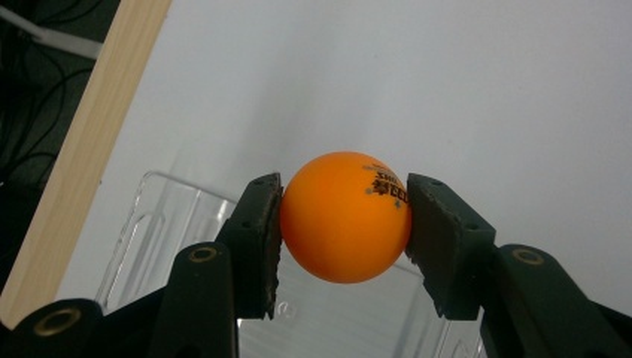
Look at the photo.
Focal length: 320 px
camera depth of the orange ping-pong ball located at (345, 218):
76 mm
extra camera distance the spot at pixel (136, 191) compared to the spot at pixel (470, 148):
79 mm
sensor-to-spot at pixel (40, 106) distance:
1282 mm
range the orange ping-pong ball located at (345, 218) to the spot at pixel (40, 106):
1664 mm
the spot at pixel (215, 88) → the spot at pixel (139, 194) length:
142 mm
